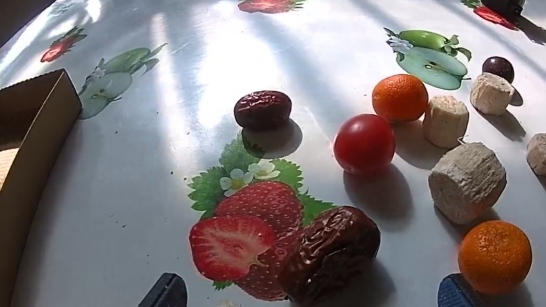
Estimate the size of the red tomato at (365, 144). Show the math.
Actual span: about 2.9 cm
Edges: (333, 144), (395, 144)
Span in pixels = 395 - 333 = 62 px
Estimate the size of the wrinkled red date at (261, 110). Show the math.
Actual span: about 3.1 cm
Edges: (234, 114), (291, 107)
Span in pixels = sqrt((291 - 234)^2 + (114 - 107)^2) = 57 px
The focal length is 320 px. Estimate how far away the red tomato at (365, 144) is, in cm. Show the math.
Distance from the camera = focal length * actual span / span in pixels = 320 * 2.9 / 62 = 15.0 cm
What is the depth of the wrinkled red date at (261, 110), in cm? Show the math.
Distance from the camera = focal length * actual span / span in pixels = 320 * 3.1 / 57 = 17.4 cm
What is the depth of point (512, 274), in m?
0.109
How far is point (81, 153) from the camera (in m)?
0.173
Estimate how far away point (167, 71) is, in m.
0.219
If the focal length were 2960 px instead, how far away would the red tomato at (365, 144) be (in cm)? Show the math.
Distance from the camera = focal length * actual span / span in pixels = 2960 * 2.9 / 62 = 138.5 cm
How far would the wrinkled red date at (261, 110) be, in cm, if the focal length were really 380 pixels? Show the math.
Distance from the camera = focal length * actual span / span in pixels = 380 * 3.1 / 57 = 20.7 cm
